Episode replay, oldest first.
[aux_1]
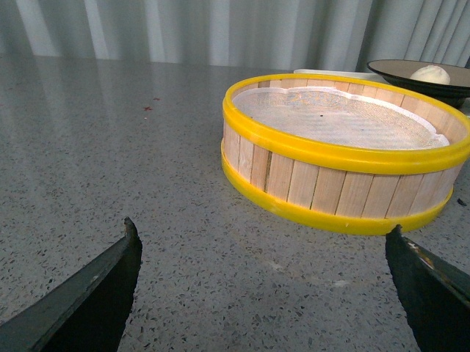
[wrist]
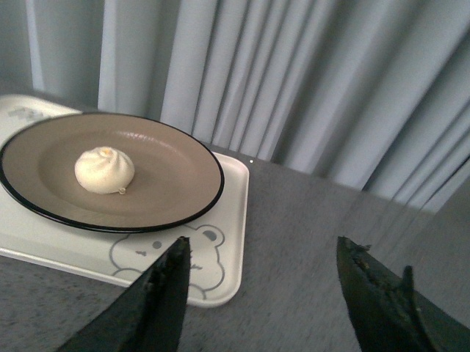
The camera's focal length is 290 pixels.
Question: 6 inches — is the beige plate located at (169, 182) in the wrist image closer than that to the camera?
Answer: No

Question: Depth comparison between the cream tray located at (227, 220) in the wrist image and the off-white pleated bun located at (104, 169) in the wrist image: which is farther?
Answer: The cream tray is farther.

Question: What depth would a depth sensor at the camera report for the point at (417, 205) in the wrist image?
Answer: The point at (417, 205) in the wrist image sits about 21.8 inches away.

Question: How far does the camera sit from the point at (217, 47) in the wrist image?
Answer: I'd estimate 16.6 inches.

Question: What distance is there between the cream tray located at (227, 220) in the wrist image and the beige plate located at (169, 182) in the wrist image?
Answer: ~3.4 inches

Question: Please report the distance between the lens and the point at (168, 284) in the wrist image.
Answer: 2.9 inches.

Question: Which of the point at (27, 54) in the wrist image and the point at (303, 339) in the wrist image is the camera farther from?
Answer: Probably the point at (27, 54) in the wrist image.

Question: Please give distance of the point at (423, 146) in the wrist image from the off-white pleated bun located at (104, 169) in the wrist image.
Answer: They're about 19.3 inches apart.

